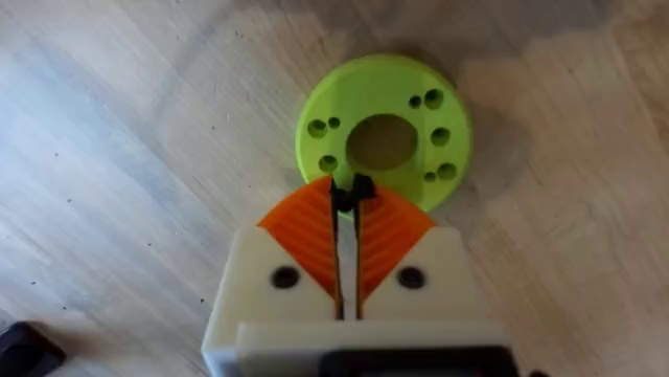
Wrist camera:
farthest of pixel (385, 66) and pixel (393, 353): pixel (385, 66)
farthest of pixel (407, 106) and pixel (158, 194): pixel (158, 194)
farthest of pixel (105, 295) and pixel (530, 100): pixel (105, 295)
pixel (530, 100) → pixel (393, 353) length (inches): 6.2
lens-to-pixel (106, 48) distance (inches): 7.8
